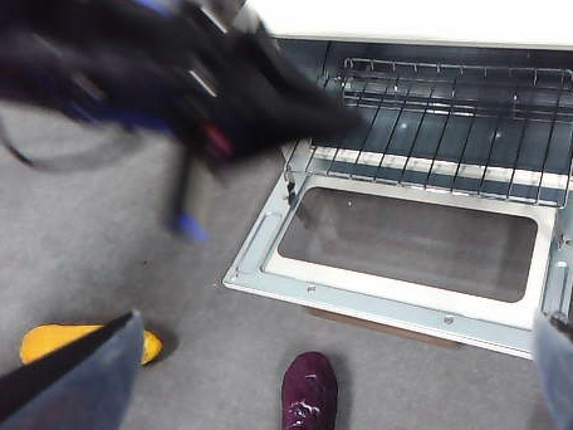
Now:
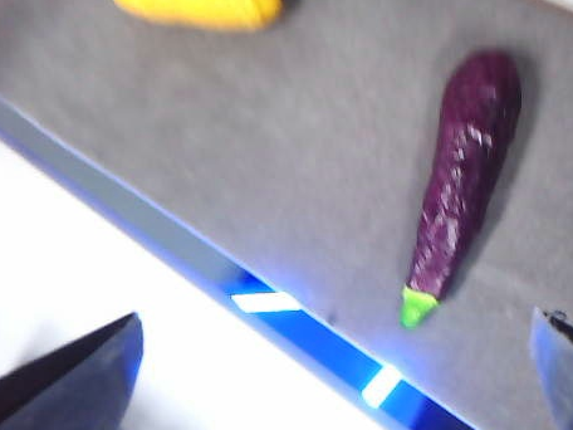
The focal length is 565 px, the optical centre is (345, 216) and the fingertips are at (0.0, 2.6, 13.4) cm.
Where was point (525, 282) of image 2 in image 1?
out of view
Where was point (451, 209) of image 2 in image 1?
out of view
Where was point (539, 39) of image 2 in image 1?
[343, 343]
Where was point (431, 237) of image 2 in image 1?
out of view
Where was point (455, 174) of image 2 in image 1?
out of view
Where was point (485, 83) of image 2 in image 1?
[308, 372]
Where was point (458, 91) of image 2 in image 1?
[290, 380]
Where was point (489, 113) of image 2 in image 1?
[314, 391]
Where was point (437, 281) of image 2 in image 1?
out of view
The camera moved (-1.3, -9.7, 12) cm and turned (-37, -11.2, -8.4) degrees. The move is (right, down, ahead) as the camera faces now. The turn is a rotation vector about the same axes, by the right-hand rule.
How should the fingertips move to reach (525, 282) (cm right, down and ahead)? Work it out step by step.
Match in image 1: out of view, so can't triangulate
Depth by eye ~ 33.5 cm
Right of the camera = (x - centre x) * depth / focal length = (525 - 345) * 33.5 / 565 = 10.7 cm
Down from the camera = (y - centre y) * depth / focal length = (282 - 216) * 33.5 / 565 = 3.9 cm
From the fingertips = (right, down, depth) - fingertips = (10.7, 3.9, 33.5) - (0.0, 2.6, 13.4) = (10.7, 1.3, 20.1) cm
Is that point where the fingertips would close? no
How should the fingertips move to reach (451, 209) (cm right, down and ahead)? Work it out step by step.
Match in image 1: out of view, so can't triangulate
Depth by eye ~ 31.4 cm
Right of the camera = (x - centre x) * depth / focal length = (451 - 345) * 31.4 / 565 = 5.9 cm
Down from the camera = (y - centre y) * depth / focal length = (209 - 216) * 31.4 / 565 = -0.4 cm
From the fingertips = (right, down, depth) - fingertips = (5.9, -0.4, 31.4) - (0.0, 2.6, 13.4) = (5.9, -3.0, 18.0) cm
Is that point where the fingertips would close? no
